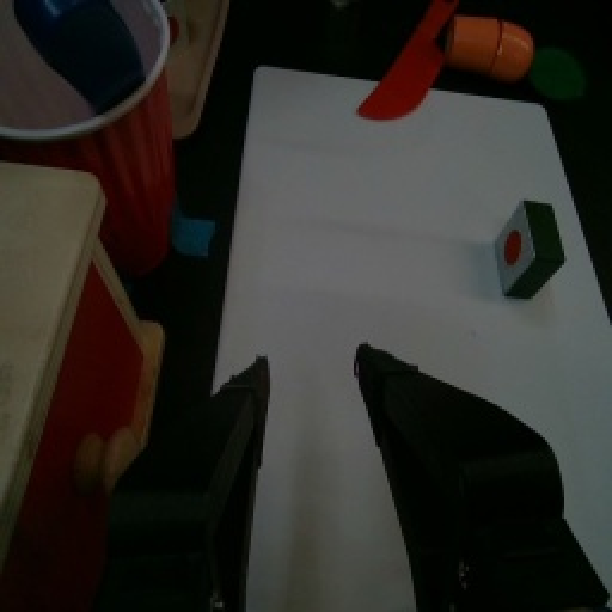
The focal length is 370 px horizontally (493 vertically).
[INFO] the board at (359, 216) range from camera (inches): 10.3
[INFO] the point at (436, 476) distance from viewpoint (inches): 3.3
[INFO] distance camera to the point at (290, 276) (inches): 9.5
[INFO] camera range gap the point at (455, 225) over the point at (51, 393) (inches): 5.9
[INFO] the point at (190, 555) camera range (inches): 2.7
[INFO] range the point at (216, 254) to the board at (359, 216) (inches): 4.0
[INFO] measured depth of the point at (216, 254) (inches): 9.6
